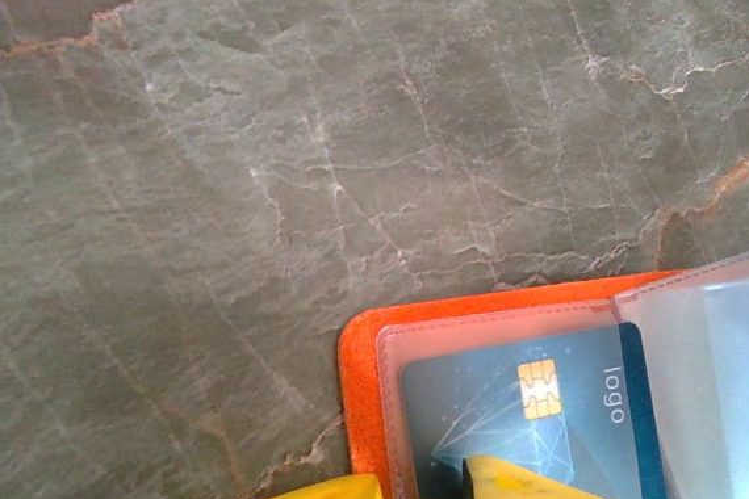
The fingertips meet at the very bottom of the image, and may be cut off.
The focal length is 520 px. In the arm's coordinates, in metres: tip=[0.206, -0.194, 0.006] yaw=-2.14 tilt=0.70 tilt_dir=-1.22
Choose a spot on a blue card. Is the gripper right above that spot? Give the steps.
Blue card: pixel (556, 405)
Spot straight below the gripper: (419, 484)
Offset right in the picture: about 0.028 m
Offset up in the picture: about 0.012 m
Picture right, in the arm's axes = (cos(yaw), sin(yaw)) = (cos(-2.14), sin(-2.14)) = (-0.539, -0.842)
Picture up, in the arm's axes = (-sin(yaw), cos(yaw)) = (0.842, -0.539)
Move = offset right * picture right + offset up * picture up = 0.028 * (-0.539, -0.842) + 0.012 * (0.842, -0.539) = (-0.005, -0.030) m
New position = tip + move = (0.206, -0.194) + (-0.005, -0.030) = (0.201, -0.224) m
Distance to move = sqrt((-0.005)^2 + (-0.030)^2) = 0.030 m
Lined up (within 0.02 m)? 0.030 >= 0.02, so no
